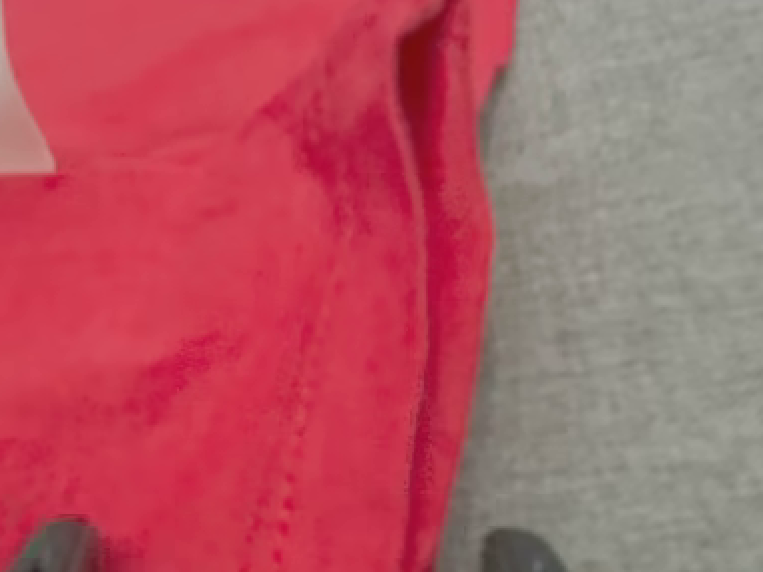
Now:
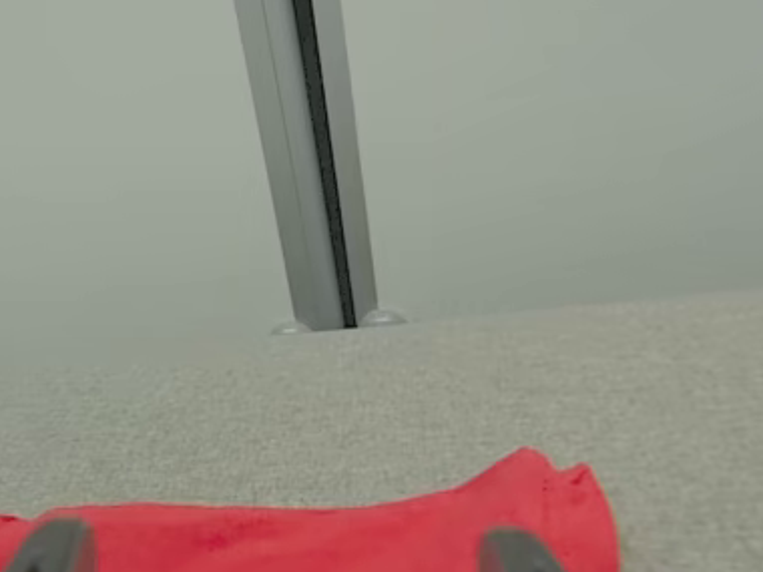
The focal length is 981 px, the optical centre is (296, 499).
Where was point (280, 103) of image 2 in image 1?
out of view
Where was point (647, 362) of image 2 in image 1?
out of view
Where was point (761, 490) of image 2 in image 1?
out of view
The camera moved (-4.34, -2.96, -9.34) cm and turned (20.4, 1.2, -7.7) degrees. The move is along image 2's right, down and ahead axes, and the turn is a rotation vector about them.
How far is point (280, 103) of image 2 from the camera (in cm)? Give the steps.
Match in image 1: out of view, so can't triangulate
Depth by eye ≈ 65.0 cm
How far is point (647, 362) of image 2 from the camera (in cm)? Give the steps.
Match in image 1: out of view, so can't triangulate
Depth by eye ≈ 35.5 cm
